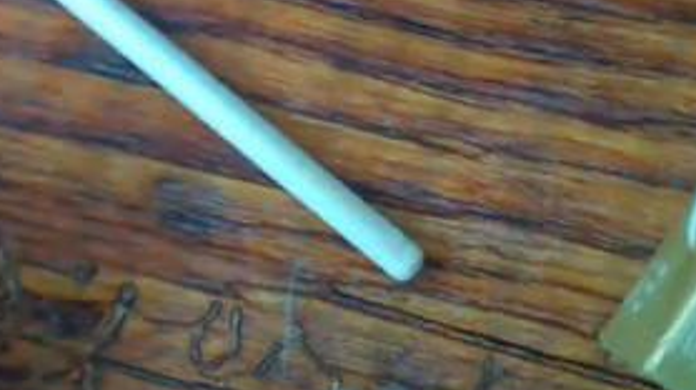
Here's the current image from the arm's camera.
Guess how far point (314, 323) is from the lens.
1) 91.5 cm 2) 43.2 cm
2
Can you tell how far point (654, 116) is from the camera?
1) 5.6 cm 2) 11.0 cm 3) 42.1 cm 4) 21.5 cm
3
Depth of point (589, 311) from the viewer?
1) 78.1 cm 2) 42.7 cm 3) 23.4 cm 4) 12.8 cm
2
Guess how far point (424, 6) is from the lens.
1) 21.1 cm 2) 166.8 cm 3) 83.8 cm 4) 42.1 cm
4
